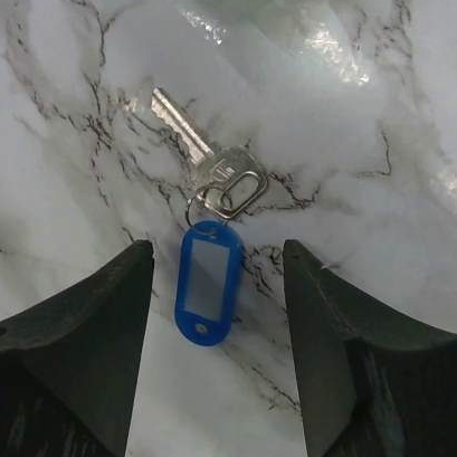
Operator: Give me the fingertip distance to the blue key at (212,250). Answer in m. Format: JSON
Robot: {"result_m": 0.008}
